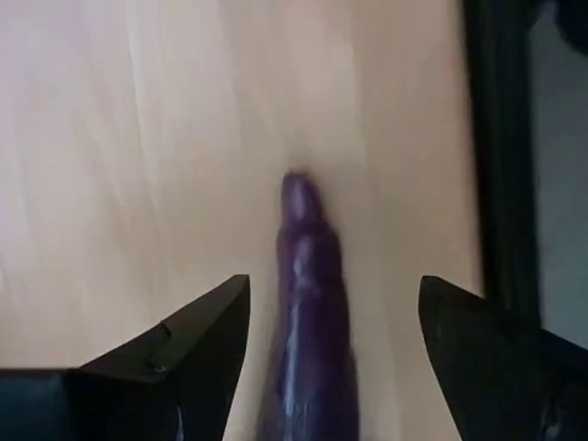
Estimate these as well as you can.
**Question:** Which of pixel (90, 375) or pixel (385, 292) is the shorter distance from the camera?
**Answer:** Pixel (90, 375) is closer to the camera.

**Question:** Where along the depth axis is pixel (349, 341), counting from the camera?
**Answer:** Close to 0.174 m.

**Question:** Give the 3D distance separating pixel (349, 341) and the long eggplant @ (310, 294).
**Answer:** 0.033 m or so.

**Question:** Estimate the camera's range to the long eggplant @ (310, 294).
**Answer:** Roughly 0.158 m.

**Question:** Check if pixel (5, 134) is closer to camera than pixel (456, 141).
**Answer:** yes

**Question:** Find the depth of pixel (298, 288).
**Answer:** About 0.158 m.

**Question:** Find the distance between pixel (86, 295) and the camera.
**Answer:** It's roughly 0.148 m from the lens.

